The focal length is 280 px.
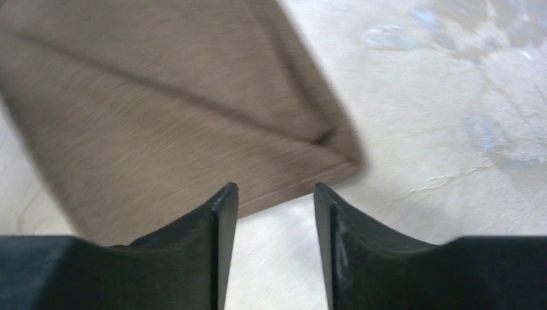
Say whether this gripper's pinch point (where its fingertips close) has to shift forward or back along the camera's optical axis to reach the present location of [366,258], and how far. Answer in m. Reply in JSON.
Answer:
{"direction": "back", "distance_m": 0.079}

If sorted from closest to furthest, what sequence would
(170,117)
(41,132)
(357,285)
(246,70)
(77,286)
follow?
(77,286) < (357,285) < (246,70) < (170,117) < (41,132)

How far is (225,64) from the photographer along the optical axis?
19.6cm

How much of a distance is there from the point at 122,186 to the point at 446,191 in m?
0.249

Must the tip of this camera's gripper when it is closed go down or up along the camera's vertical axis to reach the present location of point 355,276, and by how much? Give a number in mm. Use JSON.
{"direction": "down", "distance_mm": 19}

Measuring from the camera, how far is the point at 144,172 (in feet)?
0.770

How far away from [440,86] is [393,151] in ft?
0.149

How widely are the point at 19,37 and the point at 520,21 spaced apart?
1.264 ft

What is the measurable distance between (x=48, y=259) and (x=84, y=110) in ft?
0.846

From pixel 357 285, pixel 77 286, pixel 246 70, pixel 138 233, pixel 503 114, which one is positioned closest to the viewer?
pixel 77 286

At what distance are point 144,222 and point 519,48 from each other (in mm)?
282

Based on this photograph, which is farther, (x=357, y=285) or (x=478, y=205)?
(x=478, y=205)

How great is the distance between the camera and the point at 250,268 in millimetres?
222

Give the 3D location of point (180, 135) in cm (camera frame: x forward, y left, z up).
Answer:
(21.5, 7.6, 1.9)

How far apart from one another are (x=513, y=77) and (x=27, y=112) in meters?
0.386

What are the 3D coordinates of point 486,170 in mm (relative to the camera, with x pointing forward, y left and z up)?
(162, -122, -6)

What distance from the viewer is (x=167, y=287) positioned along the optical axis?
0.062m

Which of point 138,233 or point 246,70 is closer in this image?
point 246,70

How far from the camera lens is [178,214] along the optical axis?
8.75 inches

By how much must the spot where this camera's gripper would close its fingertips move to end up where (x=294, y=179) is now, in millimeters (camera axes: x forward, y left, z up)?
(45, -13, 2)

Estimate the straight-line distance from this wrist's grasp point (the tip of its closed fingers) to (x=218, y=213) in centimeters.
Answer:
4.7

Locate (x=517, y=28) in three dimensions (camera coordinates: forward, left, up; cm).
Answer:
(14.8, -12.7, 7.0)

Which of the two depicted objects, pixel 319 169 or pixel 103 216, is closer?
pixel 319 169

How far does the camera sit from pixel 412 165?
0.174m

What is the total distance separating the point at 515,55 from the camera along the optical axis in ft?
0.493

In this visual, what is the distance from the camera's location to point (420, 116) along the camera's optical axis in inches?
6.63

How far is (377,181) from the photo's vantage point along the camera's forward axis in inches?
7.16
